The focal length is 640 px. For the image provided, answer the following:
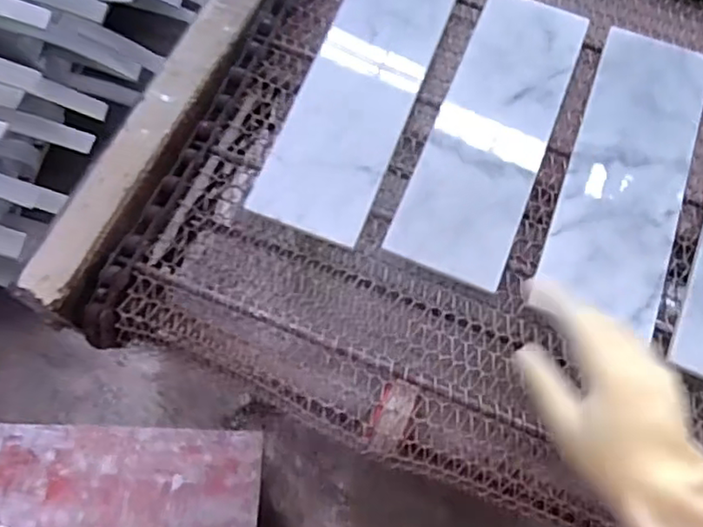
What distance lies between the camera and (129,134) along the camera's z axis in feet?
1.95

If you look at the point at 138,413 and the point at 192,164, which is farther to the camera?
the point at 138,413

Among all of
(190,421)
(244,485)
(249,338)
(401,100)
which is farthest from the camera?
(190,421)

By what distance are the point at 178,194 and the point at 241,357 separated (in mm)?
160

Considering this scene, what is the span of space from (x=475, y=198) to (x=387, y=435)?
22.1cm

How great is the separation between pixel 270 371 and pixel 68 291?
0.600 ft

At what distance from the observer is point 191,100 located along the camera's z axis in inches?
24.23

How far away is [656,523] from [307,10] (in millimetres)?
553

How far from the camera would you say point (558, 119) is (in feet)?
2.00

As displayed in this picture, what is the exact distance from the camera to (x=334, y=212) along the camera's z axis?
22.51 inches

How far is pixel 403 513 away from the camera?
117.8 centimetres

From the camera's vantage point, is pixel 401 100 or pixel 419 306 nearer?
pixel 419 306

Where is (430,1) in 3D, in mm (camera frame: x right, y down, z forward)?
(82, -273, 652)

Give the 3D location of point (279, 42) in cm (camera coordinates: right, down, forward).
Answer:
(-7.4, -22.6, 64.6)

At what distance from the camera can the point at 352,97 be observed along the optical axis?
1.974 ft

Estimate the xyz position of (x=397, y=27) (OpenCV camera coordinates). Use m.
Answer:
(0.047, -0.242, 0.645)

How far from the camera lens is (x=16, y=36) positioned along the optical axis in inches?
46.09

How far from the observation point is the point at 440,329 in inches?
21.37

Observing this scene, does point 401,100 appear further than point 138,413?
No

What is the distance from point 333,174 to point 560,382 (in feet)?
0.91

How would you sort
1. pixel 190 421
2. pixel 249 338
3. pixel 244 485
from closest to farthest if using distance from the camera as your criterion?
1. pixel 249 338
2. pixel 244 485
3. pixel 190 421

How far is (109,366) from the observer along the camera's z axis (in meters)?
1.31

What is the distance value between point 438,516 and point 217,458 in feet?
1.36
